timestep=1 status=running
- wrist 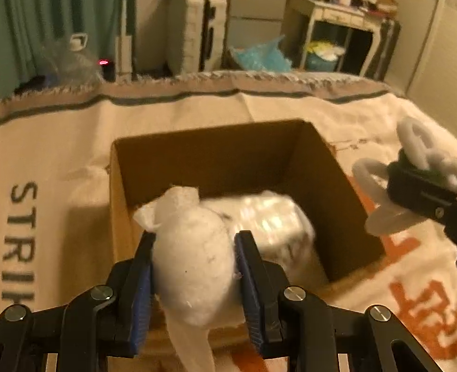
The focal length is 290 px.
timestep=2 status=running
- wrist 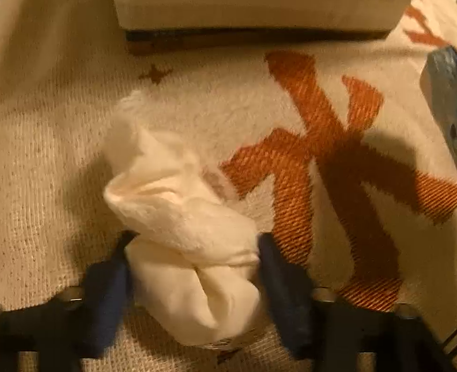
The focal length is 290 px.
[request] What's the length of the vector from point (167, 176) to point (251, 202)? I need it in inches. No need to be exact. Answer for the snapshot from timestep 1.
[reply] 5 inches
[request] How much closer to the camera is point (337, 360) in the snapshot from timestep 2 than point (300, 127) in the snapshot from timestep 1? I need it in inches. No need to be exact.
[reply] 11 inches
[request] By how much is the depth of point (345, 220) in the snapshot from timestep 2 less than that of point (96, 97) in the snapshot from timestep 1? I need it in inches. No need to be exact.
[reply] 12 inches
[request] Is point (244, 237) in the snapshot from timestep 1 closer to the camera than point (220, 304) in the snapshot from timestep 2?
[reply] no
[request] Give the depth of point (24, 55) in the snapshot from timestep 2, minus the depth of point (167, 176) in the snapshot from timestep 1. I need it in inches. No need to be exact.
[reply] -7 inches
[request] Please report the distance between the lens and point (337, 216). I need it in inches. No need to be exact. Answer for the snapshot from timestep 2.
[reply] 5 inches
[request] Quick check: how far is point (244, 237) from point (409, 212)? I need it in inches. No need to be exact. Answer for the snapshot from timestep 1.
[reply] 4 inches
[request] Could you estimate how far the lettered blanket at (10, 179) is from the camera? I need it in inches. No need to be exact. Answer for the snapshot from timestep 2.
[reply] 5 inches
